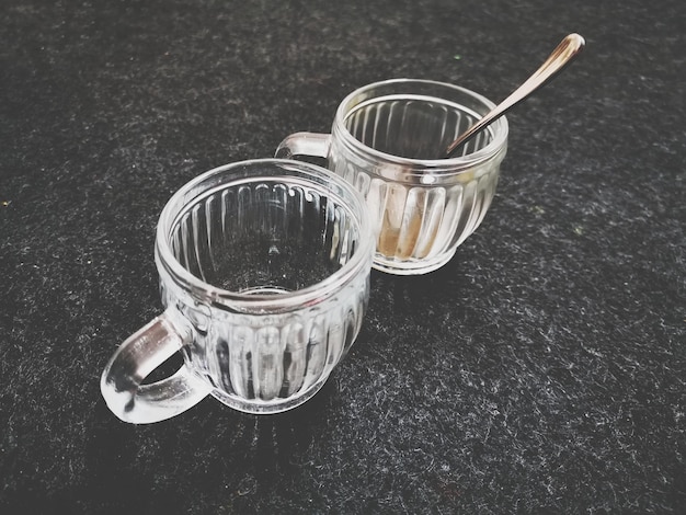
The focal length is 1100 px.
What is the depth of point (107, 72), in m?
0.624
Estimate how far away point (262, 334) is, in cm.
37.4
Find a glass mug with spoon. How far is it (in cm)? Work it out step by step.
Pixel: (421, 159)
Edge pixels: (366, 198), (583, 43)
Span in the image = sqrt((583 - 366)^2 + (198 - 43)^2) = 267 px
Physical span: about 11.3 cm
Depth = focal length * physical span / span in the image = 1100 * 11.3 / 267 = 46.6 cm
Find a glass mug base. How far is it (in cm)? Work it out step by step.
Pixel: (269, 404)
Edge pixels: (212, 396), (322, 387)
Span in the image = sqrt((322 - 212)^2 + (396 - 387)^2) = 110 px
Physical span: about 4.2 cm
Depth = focal length * physical span / span in the image = 1100 * 4.2 / 110 = 42.0 cm
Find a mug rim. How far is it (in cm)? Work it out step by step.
Pixel: (251, 297)
Edge pixels: (155, 249), (372, 238)
Span in the image = sqrt((372 - 155)^2 + (249 - 238)^2) = 217 px
Physical span: about 7.4 cm
Depth = focal length * physical span / span in the image = 1100 * 7.4 / 217 = 37.5 cm
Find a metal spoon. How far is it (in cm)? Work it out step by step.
Pixel: (525, 88)
Edge pixels: (444, 156), (583, 38)
Span in the image = sqrt((583 - 444)^2 + (156 - 38)^2) = 182 px
Physical span: about 7.4 cm
Depth = focal length * physical span / span in the image = 1100 * 7.4 / 182 = 44.7 cm
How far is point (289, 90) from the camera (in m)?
0.624
